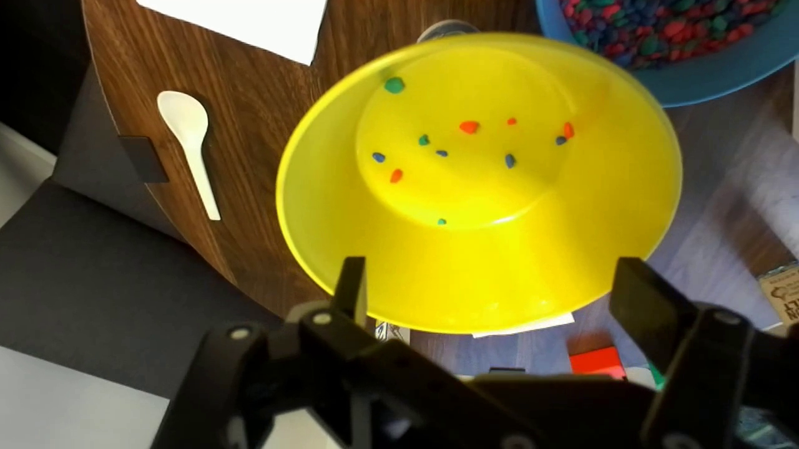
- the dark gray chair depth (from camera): 128 cm
